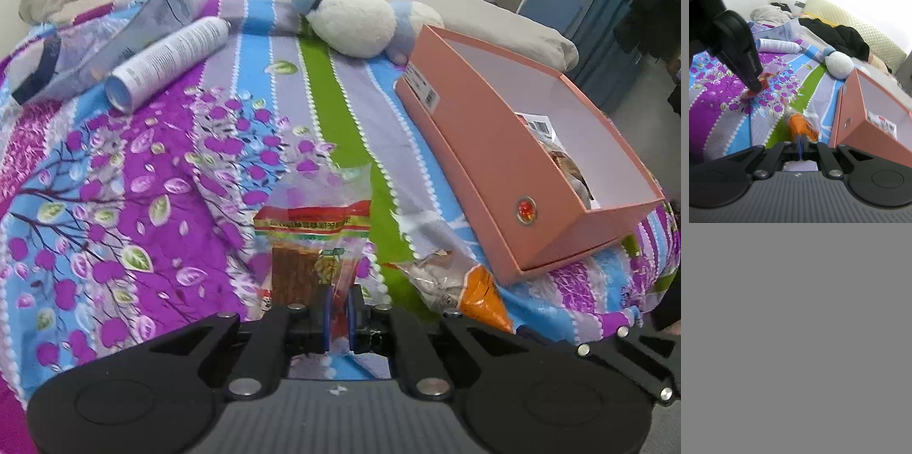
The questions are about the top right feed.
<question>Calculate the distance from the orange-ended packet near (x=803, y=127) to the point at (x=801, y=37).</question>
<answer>59.0 cm</answer>
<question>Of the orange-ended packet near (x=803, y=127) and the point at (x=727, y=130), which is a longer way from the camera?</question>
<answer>the point at (x=727, y=130)</answer>
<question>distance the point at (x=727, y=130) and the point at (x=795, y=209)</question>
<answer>21.0 cm</answer>
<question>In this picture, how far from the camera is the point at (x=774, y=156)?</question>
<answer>7.6 cm</answer>
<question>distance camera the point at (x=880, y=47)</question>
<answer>149.1 cm</answer>
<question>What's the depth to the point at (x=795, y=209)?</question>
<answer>3.6 cm</answer>
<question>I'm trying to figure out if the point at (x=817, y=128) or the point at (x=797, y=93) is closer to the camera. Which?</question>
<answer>the point at (x=817, y=128)</answer>
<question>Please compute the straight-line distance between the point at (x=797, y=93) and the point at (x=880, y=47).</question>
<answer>191.8 cm</answer>
